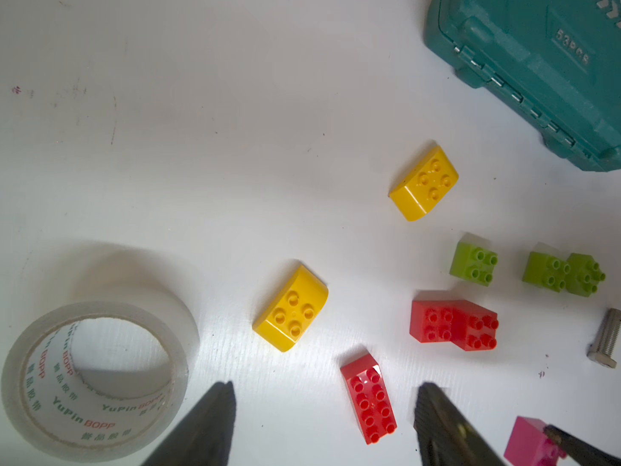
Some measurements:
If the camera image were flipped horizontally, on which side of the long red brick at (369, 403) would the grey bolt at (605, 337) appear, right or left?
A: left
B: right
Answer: A
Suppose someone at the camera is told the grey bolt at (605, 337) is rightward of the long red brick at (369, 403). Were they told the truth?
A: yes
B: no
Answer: A
